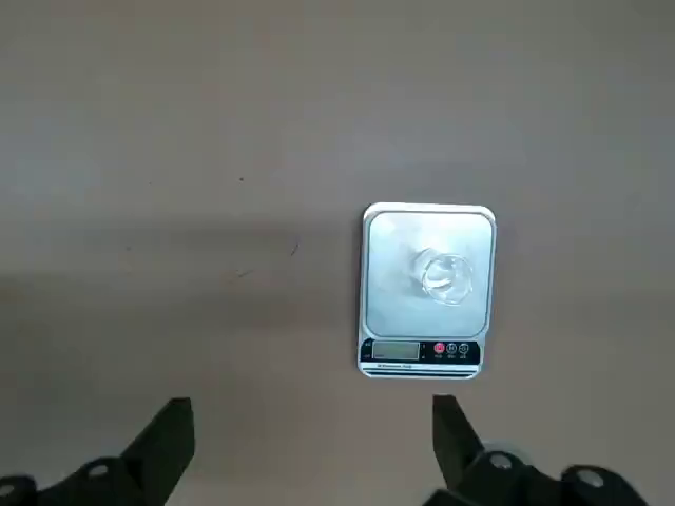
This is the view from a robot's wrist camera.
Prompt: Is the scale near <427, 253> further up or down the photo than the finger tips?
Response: up

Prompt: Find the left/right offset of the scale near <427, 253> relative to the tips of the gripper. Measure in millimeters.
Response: right 103 mm

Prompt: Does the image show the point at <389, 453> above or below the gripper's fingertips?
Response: below

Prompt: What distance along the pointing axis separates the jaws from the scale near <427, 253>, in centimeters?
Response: 29.0 cm

